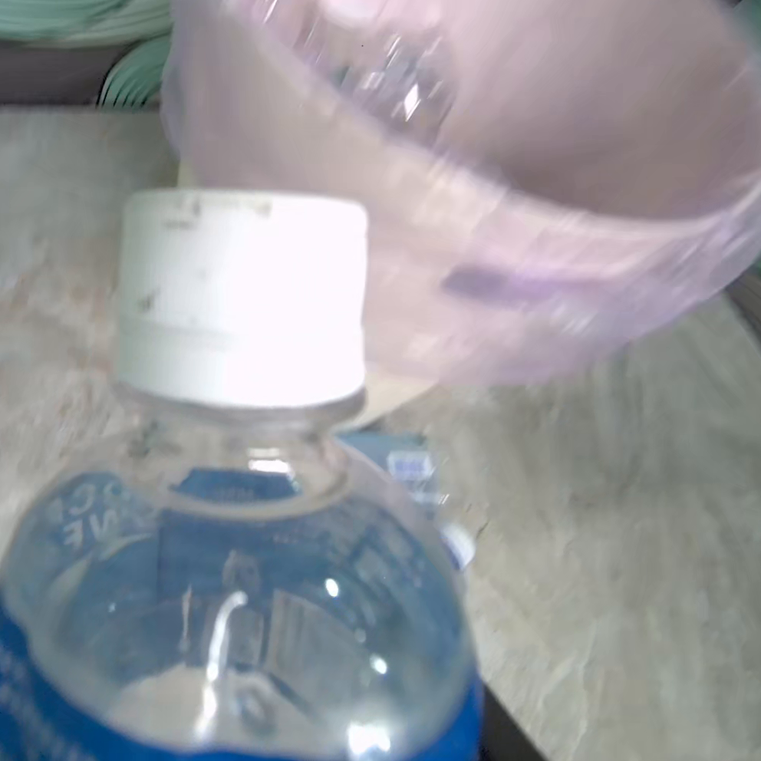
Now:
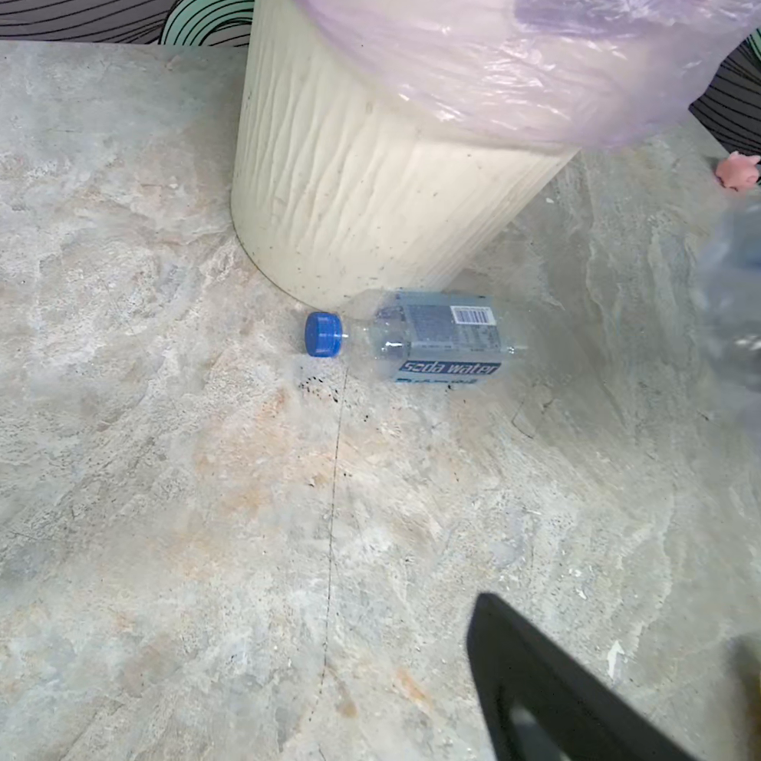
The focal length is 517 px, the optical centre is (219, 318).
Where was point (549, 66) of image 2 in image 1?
[473, 340]
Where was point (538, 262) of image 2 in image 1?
hidden
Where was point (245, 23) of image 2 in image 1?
hidden
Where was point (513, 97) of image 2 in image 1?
[437, 358]
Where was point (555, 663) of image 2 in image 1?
on the gripper
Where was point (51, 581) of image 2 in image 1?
out of view
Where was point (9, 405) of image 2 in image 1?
out of view
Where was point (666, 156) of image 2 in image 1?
hidden
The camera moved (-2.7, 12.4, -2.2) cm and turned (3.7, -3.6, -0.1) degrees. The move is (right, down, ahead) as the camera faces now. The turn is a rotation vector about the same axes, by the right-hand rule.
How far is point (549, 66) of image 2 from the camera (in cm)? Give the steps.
Match in image 1: (473, 340)
Lens distortion: small, but non-square pixels can throw off triangulation
Depth ≈ 22.3 cm
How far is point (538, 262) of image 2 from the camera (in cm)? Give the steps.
Match in image 1: hidden, so can't triangulate
Depth ≈ 50.5 cm
